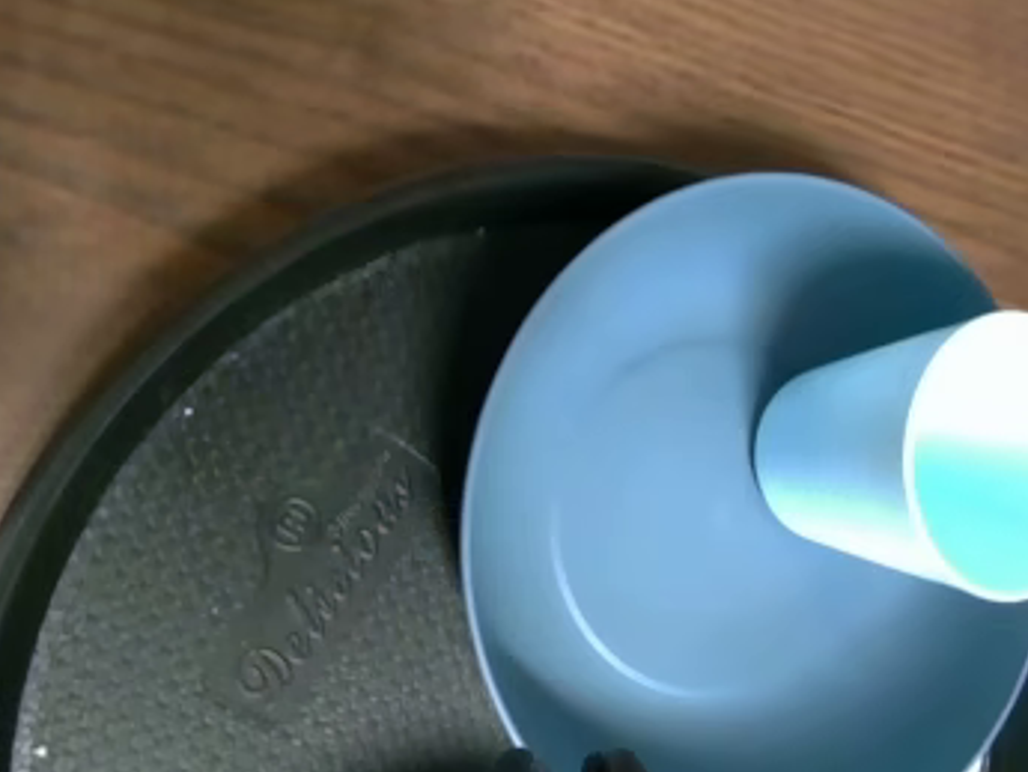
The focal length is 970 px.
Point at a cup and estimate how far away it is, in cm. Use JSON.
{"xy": [952, 439], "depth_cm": 29.9}
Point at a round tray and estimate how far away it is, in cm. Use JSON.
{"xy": [177, 770], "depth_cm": 25.6}
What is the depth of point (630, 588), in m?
0.306
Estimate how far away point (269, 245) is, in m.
0.247
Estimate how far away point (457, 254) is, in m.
0.284
